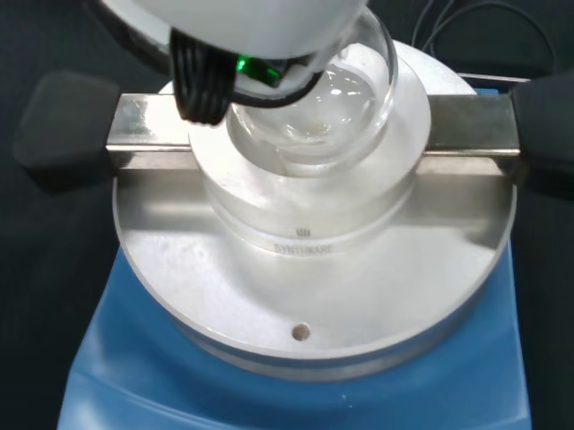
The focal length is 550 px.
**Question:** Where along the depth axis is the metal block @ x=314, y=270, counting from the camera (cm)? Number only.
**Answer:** 17.7

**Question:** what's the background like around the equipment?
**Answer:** It's a dark, nearly black surface with a few thin cables at the top right.

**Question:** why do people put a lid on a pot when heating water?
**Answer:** It traps heat and steam, so the water boils faster.

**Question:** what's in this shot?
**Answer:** A clear glass vessel sits in a round silver metal holder on a blue base, with black grips on either side and a white device with a green light above it.

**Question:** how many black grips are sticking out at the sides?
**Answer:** Two, one per side.

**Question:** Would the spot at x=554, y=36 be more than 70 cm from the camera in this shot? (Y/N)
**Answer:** N

